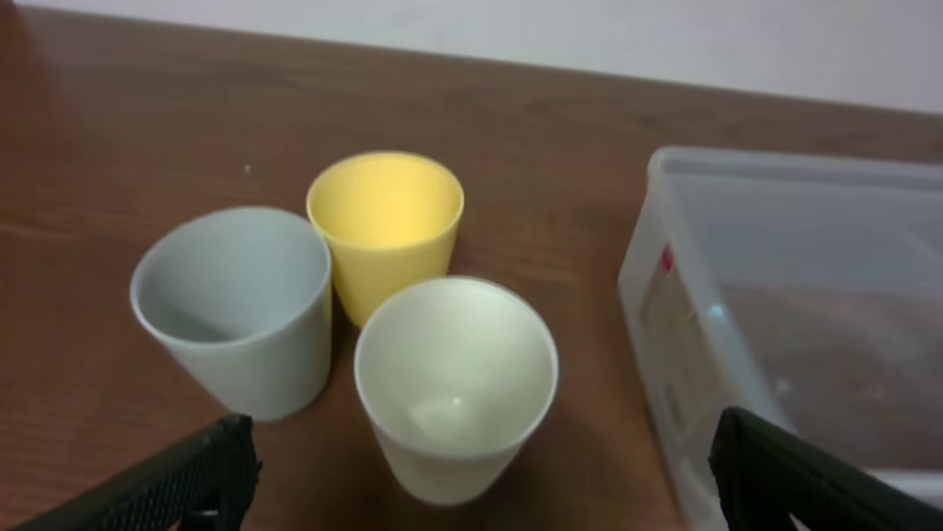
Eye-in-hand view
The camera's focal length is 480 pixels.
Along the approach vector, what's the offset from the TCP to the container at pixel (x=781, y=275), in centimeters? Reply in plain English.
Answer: The container: 22.4 cm.
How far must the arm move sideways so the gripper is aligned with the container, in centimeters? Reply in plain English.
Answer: 21.3 cm right, approximately.
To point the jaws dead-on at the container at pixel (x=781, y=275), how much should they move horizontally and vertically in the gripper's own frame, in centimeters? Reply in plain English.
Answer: Go 21.3 cm right and 7.9 cm down.
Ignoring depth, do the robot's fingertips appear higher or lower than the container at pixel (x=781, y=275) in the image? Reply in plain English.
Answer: The robot's fingertips are lower in the image.
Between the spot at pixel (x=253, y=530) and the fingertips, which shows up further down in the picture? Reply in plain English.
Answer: In the picture, the spot at pixel (x=253, y=530) appears further down.
